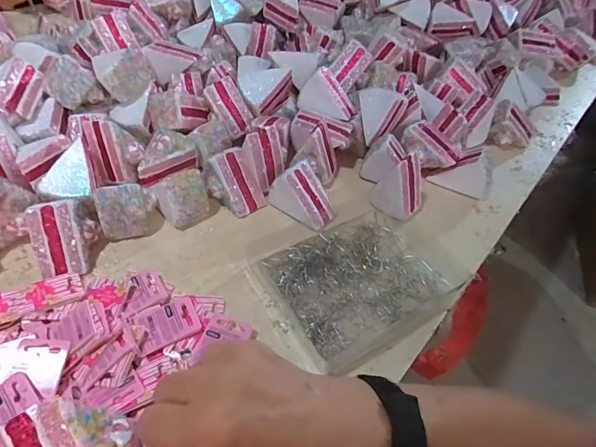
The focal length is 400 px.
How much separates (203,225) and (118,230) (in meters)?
0.11

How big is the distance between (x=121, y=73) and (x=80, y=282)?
32.6 centimetres

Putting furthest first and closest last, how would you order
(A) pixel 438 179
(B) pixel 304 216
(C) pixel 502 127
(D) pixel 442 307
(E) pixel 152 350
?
(C) pixel 502 127
(A) pixel 438 179
(B) pixel 304 216
(D) pixel 442 307
(E) pixel 152 350

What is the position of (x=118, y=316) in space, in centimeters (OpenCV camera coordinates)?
(-19.0, 9.8, 42.1)

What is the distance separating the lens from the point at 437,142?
644 mm

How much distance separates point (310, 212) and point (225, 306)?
0.17m

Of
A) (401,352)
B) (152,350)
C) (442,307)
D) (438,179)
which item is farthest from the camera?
(438,179)

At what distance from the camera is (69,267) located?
0.46m

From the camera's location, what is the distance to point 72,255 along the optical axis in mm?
464

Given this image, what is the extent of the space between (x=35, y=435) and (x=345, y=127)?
1.793 ft

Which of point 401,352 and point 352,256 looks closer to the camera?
point 401,352

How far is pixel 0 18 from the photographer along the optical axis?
91.1cm

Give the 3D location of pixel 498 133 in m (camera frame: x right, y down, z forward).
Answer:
(0.409, -0.182, 0.801)

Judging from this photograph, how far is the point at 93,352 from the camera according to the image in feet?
1.26

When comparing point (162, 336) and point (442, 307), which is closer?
point (162, 336)

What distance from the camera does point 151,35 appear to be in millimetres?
748

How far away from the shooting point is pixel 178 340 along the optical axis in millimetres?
410

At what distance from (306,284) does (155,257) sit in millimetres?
193

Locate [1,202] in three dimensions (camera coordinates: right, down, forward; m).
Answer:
(-0.349, -0.025, 0.470)

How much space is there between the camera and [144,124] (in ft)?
2.04

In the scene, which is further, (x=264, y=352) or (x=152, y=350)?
(x=152, y=350)

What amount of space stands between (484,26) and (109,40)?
93.3cm

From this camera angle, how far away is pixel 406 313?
47.8 cm
